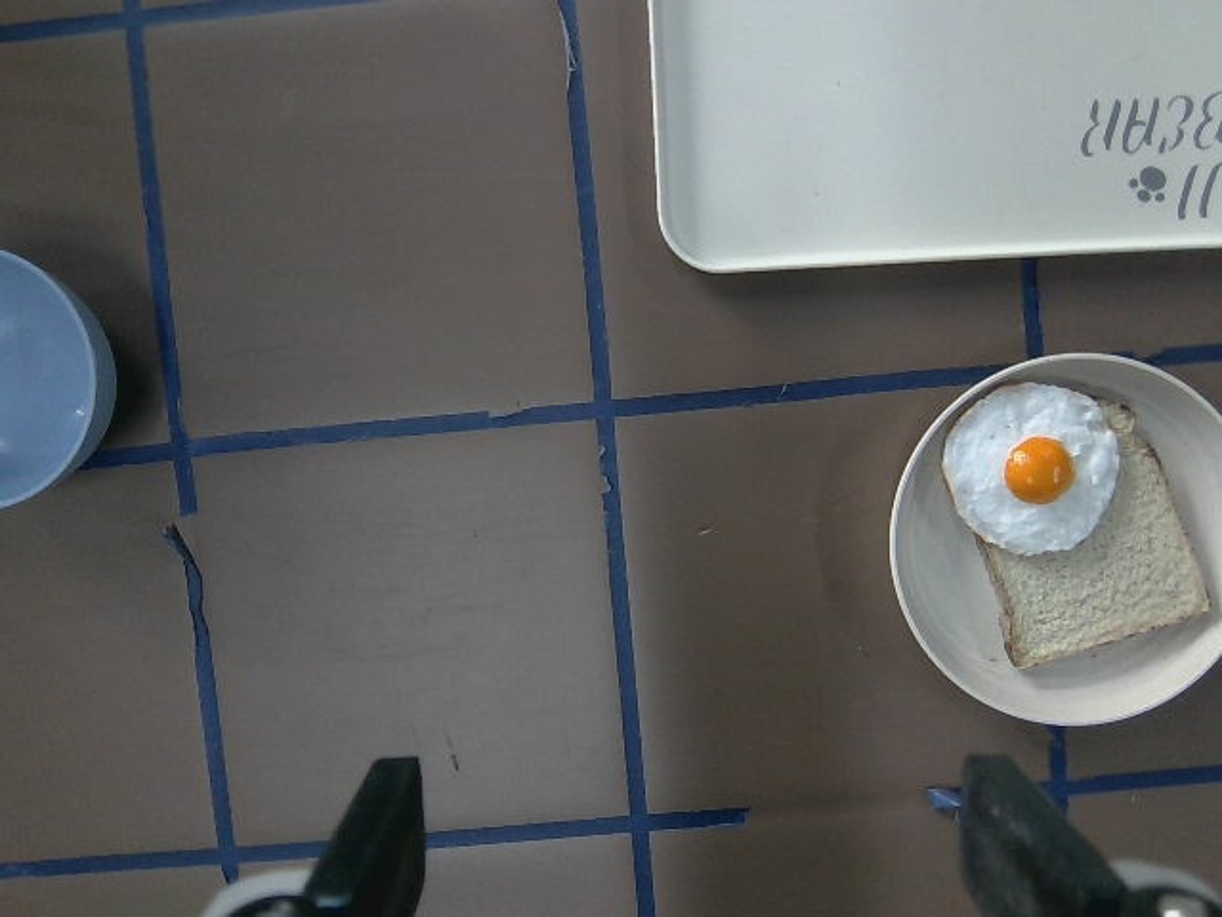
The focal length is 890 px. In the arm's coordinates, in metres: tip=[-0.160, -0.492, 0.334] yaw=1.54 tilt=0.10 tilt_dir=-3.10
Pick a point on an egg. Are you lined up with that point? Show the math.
Egg: pixel (1033, 453)
Going straight down, the gripper lands at: (648, 556)
Error right in the image ≈ 0.198 m
Error up in the image ≈ 0.052 m
Image right, in the arm's axes = (cos(yaw), sin(yaw)) = (cos(1.54), sin(1.54)) = (0.031, 1.000)
Image up, in the arm's axes = (-sin(yaw), cos(yaw)) = (-1.000, 0.031)
Move = error right × image right + error up × image up = 0.198 × (0.031, 1.000) + 0.052 × (-1.000, 0.031) = (-0.046, 0.200) m
New position = tip + move = (-0.160, -0.492) + (-0.046, 0.200) = (-0.206, -0.292) m
Length of the move = √((-0.046)² + 0.200²) = 0.205 m
Lined up (within 0.02 m)? 0.205 ≥ 0.02, so no
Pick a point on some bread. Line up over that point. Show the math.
Bread: pixel (1131, 581)
Going straight down, the gripper lands at: (648, 556)
Error right in the image ≈ 0.258 m
Error up in the image ≈ -0.017 m
Image right, in the arm's axes = (cos(yaw), sin(yaw)) = (cos(1.54), sin(1.54)) = (0.031, 1.000)
Image up, in the arm's axes = (-sin(yaw), cos(yaw)) = (-1.000, 0.031)
Move = error right × image right + error up × image up = 0.258 × (0.031, 1.000) + (-0.017) × (-1.000, 0.031) = (0.025, 0.257) m
New position = tip + move = (-0.160, -0.492) + (0.025, 0.257) = (-0.135, -0.235) m
Length of the move = √(0.025² + 0.257²) = 0.258 m
Already lined up (within 0.02 m)? 0.258 ≥ 0.02, so no
